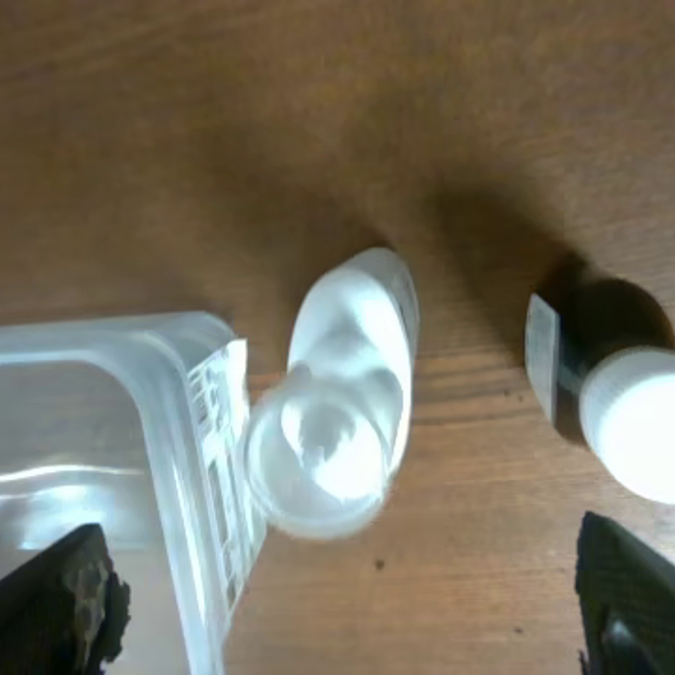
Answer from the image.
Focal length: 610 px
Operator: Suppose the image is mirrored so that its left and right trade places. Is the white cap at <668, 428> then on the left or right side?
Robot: left
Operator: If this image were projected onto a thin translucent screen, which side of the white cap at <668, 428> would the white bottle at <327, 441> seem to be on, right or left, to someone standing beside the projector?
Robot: left
